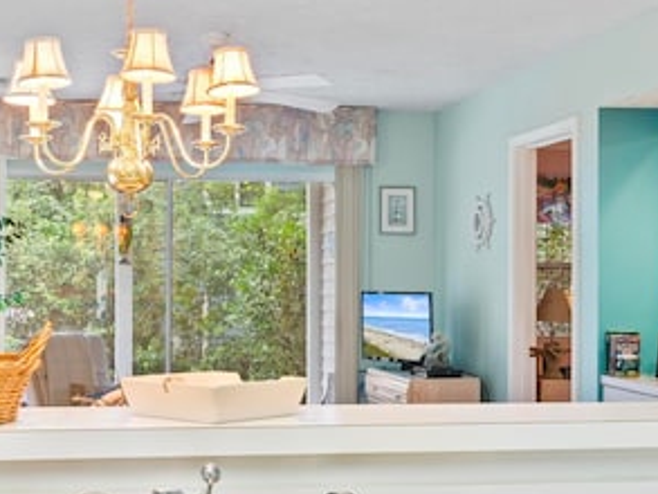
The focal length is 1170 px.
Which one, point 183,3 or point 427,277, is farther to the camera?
point 427,277

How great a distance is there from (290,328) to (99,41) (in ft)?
10.3

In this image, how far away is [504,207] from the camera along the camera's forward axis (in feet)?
22.0

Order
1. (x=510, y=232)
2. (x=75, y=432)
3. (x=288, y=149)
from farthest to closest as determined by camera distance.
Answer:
(x=288, y=149) → (x=510, y=232) → (x=75, y=432)

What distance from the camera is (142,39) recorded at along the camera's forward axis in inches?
126

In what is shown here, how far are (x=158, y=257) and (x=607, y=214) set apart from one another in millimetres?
3433

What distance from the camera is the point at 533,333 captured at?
21.6ft

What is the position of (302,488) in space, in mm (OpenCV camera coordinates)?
(-41, 367, 1776)

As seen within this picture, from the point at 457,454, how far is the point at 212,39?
12.8 feet

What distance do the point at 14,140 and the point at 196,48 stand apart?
213 cm

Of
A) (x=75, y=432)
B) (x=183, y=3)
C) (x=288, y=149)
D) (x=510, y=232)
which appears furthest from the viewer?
(x=288, y=149)

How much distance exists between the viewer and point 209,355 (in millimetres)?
7969

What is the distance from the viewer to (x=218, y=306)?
798cm

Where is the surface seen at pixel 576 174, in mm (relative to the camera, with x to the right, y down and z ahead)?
(1171, -347, 5682)

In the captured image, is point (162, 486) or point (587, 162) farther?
point (587, 162)

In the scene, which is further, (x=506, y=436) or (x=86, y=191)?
(x=86, y=191)

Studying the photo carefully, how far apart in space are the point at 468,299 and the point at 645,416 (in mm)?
5490

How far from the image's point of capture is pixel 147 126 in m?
3.65

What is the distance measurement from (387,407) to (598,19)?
11.7 ft

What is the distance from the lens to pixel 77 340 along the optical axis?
7.01 m

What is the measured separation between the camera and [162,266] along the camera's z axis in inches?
312

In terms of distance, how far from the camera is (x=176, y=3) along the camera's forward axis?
4.82 meters

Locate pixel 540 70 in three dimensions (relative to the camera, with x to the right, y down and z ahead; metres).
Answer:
(1.09, -0.92, 6.20)
